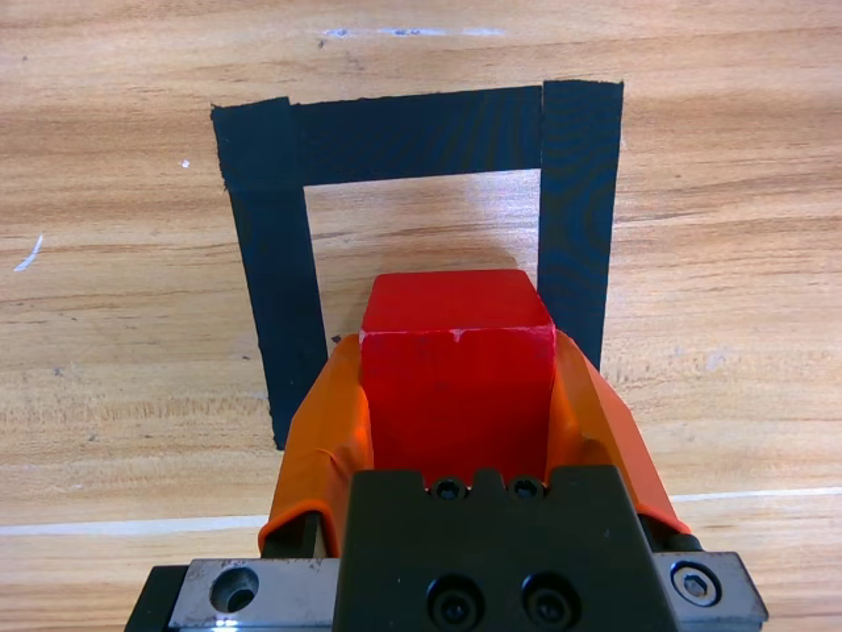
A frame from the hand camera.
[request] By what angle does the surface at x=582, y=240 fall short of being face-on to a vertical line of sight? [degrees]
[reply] 0
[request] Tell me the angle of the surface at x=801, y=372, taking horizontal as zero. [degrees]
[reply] 0
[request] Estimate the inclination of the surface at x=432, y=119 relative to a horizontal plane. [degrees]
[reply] 0
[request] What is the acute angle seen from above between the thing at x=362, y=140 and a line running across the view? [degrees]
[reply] 4
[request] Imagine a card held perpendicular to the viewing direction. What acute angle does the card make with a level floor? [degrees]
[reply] 22
